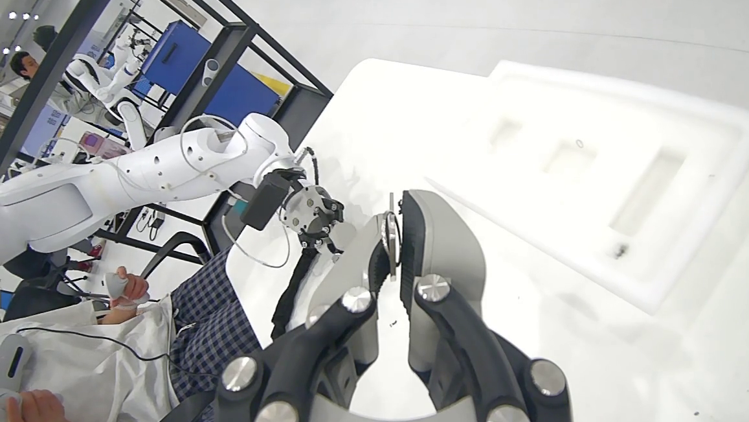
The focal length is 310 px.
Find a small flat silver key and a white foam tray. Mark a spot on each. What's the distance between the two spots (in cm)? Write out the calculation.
Small flat silver key: pixel (390, 235), depth ≈ 11.3 cm
White foam tray: pixel (648, 142), depth ≈ 30.3 cm
Difference in the image plane ≈ 27.1 cm
Depth difference = 30.3 − 11.3 = 19.0 cm
Distance = √(difference in the image plane² + depth difference²) = √(27.1² + 19.0²) = 33.1 cm
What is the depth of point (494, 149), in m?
0.405
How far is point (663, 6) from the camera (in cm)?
96.5
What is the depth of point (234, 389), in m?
0.068
